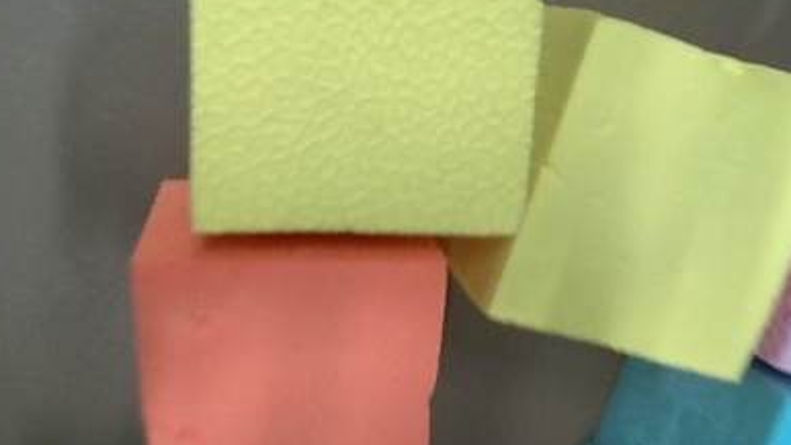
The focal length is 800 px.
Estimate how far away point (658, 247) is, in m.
0.154
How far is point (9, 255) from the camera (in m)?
0.200
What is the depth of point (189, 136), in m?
0.197
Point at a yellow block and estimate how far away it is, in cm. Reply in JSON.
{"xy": [367, 17], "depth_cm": 12.9}
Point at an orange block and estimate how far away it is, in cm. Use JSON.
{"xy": [285, 345], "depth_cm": 14.1}
